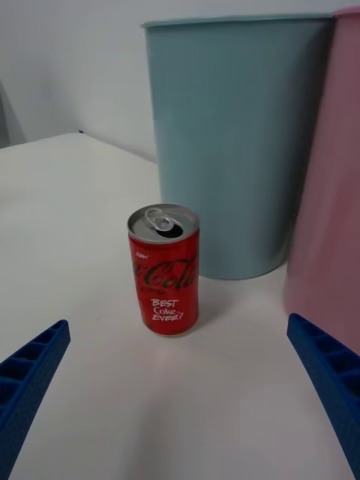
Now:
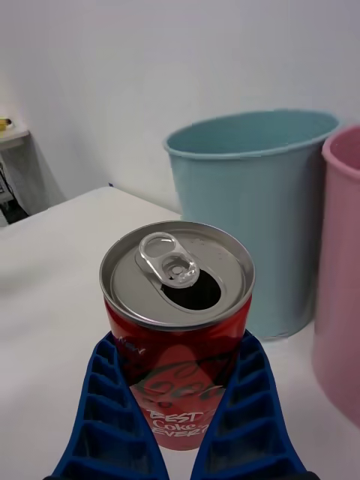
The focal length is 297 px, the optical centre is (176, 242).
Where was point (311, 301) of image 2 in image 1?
[287, 239]
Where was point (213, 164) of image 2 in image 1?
[197, 28]
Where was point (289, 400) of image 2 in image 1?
[257, 334]
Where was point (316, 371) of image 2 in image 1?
[288, 307]
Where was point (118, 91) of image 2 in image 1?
[95, 12]
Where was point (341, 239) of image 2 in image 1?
[343, 118]
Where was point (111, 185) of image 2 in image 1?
[81, 132]
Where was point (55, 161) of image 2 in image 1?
[21, 106]
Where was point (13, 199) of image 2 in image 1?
out of view
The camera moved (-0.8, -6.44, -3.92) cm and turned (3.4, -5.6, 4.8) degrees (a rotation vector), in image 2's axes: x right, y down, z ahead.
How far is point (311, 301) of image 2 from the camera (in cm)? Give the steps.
Match in image 1: (287, 239)
Lens distortion: small
Corrected for the turn = (287, 239) rotated by (-3.4, 5.6, -4.8) degrees = (322, 246)
Shift in y = 246 - 301 = -55 px
Pixels from centre = 246 - 242 = 4 px
Depth = (focal length * move down - pixels from centre * move ahead) / shift = (297 * (-6.44) - 4 * (-3.92)) / (-55) = (-1912.68 - (-15.68)) / (-55) = -1897 / (-55) = 34.5 cm
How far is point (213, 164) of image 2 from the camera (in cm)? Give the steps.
Match in image 1: (197, 28)
Lens distortion: too large to triangulate
Depth by eye: about 22.7 cm
